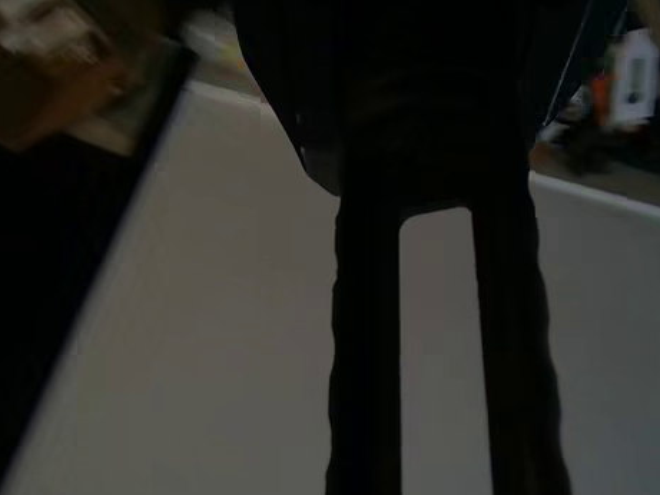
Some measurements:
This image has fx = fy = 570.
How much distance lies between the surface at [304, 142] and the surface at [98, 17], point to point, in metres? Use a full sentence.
The Euclidean distance from the surface at [304, 142] to the surface at [98, 17] measures 0.432 m.
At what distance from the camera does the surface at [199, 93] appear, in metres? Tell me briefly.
The scene depth at the surface at [199, 93] is 0.542 m.
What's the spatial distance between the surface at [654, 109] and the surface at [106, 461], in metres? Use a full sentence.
In the real scene, the surface at [654, 109] and the surface at [106, 461] are separated by 0.571 m, point to point.
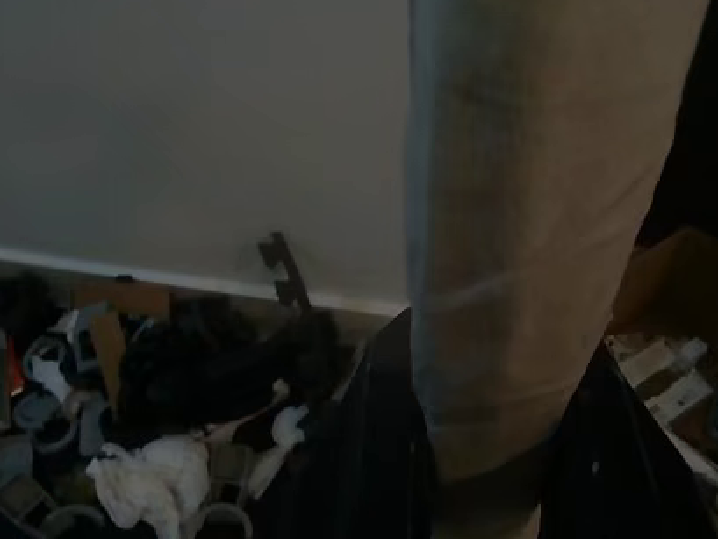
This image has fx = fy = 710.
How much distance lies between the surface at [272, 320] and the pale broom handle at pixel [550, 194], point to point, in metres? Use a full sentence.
The Euclidean distance from the surface at [272, 320] to the pale broom handle at pixel [550, 194] measures 0.555 m.
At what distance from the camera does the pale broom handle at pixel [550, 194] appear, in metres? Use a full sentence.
The scene depth at the pale broom handle at pixel [550, 194] is 0.056 m.
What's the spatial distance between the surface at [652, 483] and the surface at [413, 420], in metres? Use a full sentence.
In the real scene, the surface at [652, 483] and the surface at [413, 420] are separated by 0.023 m, point to point.
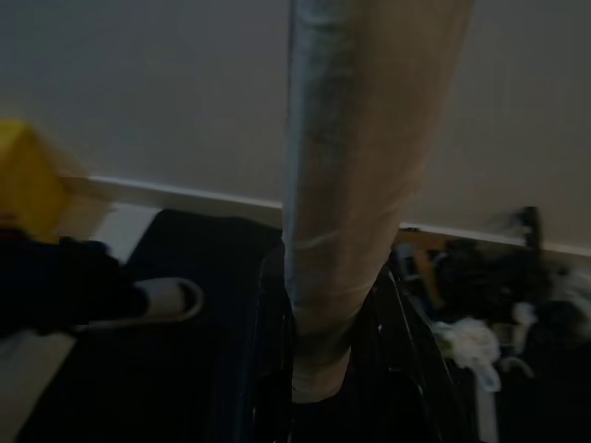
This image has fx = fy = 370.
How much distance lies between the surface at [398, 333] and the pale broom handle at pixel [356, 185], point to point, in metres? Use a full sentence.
The Euclidean distance from the surface at [398, 333] to the pale broom handle at pixel [356, 185] measures 0.027 m.
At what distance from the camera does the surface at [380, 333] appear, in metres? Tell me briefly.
The scene depth at the surface at [380, 333] is 0.065 m.
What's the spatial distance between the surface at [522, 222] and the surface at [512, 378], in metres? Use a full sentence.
In the real scene, the surface at [522, 222] and the surface at [512, 378] are separated by 0.211 m, point to point.
